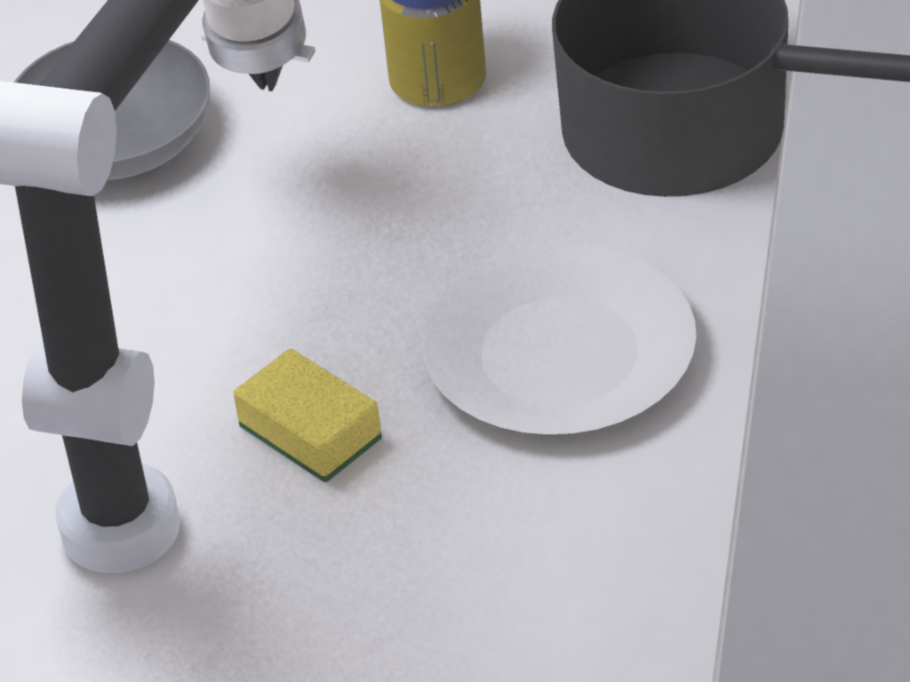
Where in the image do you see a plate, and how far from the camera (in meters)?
(558, 338), 2.274 meters

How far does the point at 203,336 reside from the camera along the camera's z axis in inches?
91.05

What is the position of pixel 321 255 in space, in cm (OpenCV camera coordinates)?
(-11.3, -7.2, 237.3)

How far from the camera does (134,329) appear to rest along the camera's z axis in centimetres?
232.4

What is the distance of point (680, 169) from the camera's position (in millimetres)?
2371

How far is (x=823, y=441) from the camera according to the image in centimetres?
320.2

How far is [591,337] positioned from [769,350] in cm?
107.5

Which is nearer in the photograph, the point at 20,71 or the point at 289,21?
the point at 289,21

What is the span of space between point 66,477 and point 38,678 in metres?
0.202

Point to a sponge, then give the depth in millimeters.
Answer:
(307, 415), 2181 millimeters

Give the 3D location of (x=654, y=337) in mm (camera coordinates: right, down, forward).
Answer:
(160, -3, 2260)

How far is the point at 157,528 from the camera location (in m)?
2.118

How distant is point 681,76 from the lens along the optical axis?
2.502m

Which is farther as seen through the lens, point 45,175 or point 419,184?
point 419,184

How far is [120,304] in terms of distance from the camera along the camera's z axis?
7.703ft

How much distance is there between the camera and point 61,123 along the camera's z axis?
187.7 cm

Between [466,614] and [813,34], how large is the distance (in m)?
1.826

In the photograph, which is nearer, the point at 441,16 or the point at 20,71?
the point at 441,16

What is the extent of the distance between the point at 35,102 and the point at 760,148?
0.741 meters
